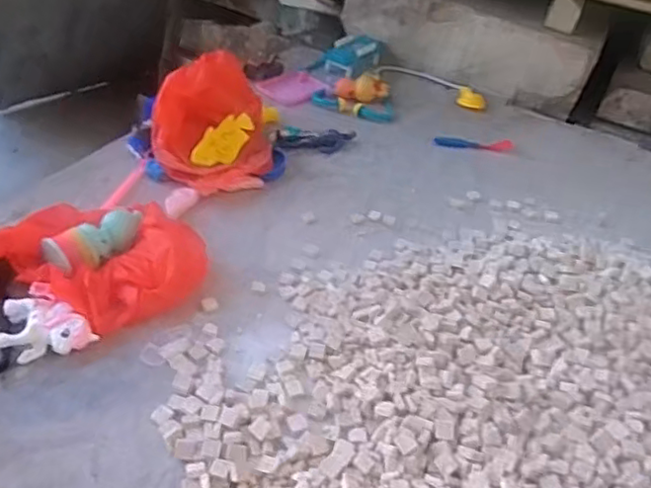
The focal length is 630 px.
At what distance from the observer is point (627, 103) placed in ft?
3.759

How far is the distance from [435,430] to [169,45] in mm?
1209

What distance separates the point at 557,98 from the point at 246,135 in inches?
22.87

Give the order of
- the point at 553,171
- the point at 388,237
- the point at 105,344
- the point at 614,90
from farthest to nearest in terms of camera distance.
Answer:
the point at 614,90
the point at 553,171
the point at 388,237
the point at 105,344

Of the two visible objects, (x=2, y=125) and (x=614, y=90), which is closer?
(x=614, y=90)

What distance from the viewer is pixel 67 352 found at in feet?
1.952

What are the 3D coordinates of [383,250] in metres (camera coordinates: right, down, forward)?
(0.070, 0.007, 0.774)

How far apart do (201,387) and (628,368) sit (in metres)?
0.401

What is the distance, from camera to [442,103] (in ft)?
3.670

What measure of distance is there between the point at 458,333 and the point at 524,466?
14.2cm

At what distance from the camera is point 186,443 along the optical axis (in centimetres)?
53.7

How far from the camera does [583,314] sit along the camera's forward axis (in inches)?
26.46

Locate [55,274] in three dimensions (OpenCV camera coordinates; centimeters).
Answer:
(-27.7, 3.1, 63.4)

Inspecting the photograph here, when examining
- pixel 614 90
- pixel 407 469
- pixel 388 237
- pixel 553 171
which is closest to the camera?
pixel 407 469

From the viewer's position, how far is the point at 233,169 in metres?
0.848

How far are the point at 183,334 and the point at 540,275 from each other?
39.2 cm

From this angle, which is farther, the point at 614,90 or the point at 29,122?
the point at 29,122

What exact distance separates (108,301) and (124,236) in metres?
0.106

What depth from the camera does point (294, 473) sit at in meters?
0.528

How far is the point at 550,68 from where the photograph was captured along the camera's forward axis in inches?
43.48

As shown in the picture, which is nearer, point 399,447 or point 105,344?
point 399,447

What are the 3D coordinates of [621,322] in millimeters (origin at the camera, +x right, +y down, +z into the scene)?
(298, 78, 667)

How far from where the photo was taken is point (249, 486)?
515mm
